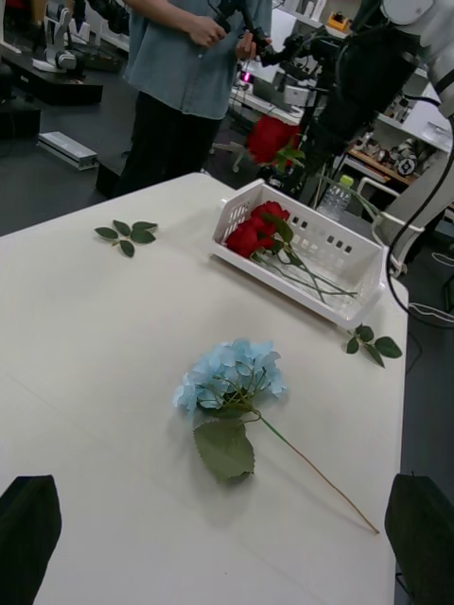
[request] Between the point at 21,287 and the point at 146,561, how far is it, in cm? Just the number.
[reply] 40.4
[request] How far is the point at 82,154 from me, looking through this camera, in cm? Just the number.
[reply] 252.9
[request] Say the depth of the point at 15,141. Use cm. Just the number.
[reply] 250.8
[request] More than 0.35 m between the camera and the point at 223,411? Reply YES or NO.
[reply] YES
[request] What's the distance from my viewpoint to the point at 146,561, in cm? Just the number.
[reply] 34.4
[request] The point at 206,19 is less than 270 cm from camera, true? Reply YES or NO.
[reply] YES
